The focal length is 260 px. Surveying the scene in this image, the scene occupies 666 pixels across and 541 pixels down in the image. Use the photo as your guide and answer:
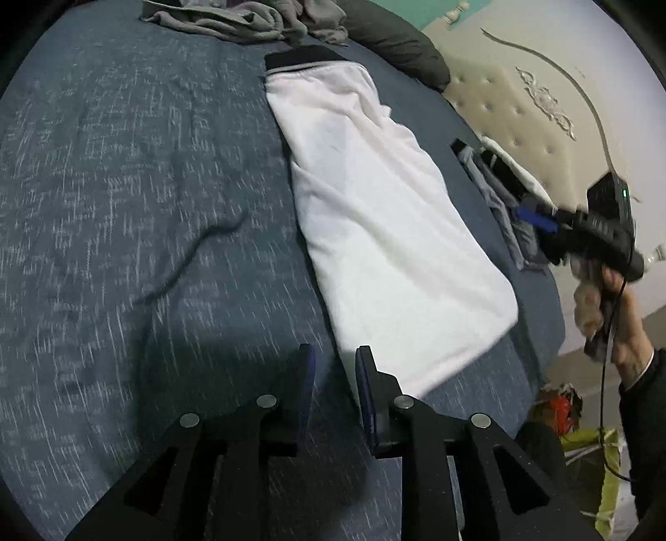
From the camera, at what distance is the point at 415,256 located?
0.17 metres

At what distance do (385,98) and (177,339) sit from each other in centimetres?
53.0

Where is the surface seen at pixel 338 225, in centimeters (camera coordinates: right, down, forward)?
(0.1, -3.4, 15.7)

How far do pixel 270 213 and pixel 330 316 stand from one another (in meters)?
0.08

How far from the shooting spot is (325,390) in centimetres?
13.4

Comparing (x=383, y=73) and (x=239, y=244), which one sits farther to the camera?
(x=383, y=73)

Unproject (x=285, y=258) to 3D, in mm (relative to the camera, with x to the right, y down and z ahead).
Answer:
(-34, -14, 162)

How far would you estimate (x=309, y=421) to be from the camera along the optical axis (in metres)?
0.12

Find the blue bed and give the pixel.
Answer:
(125,187)

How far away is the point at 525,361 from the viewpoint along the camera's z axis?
29.8cm

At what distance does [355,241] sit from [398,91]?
62.6 centimetres

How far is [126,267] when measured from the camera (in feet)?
0.31

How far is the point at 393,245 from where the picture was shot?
16.7 cm

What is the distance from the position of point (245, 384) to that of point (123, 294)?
2.97 inches

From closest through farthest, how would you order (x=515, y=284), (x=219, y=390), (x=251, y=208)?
(x=219, y=390)
(x=251, y=208)
(x=515, y=284)

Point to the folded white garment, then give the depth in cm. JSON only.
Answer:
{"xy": [375, 233], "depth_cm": 16.4}

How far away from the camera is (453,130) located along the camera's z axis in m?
0.65

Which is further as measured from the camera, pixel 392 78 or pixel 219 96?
pixel 392 78

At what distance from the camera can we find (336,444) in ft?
0.39
